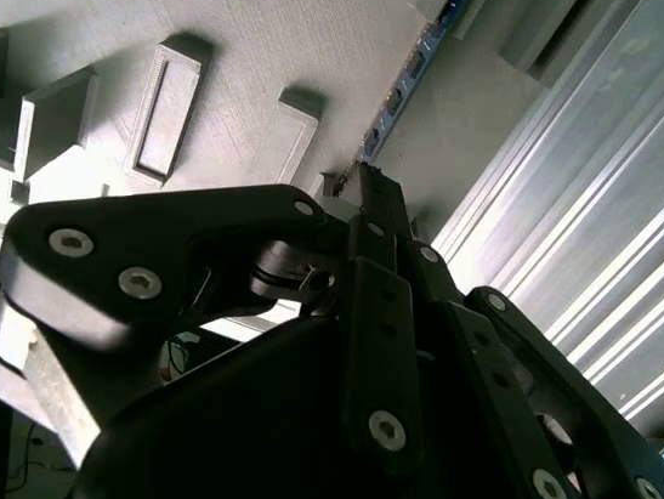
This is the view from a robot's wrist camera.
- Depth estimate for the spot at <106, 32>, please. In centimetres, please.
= 17.8
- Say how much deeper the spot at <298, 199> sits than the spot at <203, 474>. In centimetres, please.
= 6.4
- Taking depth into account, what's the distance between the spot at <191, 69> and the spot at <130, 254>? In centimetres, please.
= 11.8
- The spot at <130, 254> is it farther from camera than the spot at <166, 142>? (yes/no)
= no
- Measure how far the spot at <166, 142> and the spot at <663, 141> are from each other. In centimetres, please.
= 20.7
